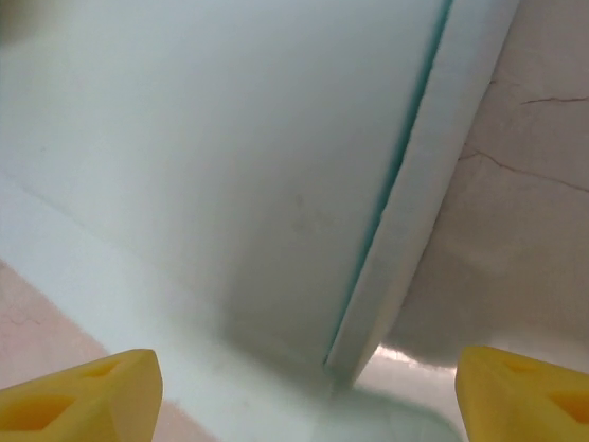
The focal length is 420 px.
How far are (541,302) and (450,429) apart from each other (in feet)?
0.152

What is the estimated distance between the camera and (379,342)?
126 millimetres

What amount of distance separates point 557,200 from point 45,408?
0.379ft

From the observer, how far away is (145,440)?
0.088 meters

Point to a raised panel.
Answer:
(210,136)

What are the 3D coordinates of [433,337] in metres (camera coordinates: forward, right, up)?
(0.120, 0.040, -0.034)

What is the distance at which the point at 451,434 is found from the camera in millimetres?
119

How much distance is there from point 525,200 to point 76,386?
0.346ft

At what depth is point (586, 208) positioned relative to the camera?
0.313 ft

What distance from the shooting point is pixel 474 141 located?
10.6cm

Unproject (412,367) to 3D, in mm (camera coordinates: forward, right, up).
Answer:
(124, 35, -44)

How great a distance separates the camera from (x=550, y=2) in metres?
0.093

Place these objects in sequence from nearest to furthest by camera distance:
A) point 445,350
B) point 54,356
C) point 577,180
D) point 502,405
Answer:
point 502,405 → point 577,180 → point 445,350 → point 54,356

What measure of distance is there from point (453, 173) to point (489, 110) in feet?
0.058

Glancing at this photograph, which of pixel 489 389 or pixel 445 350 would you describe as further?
pixel 445 350

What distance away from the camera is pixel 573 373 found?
0.243 ft

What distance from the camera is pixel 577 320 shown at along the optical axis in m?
0.100
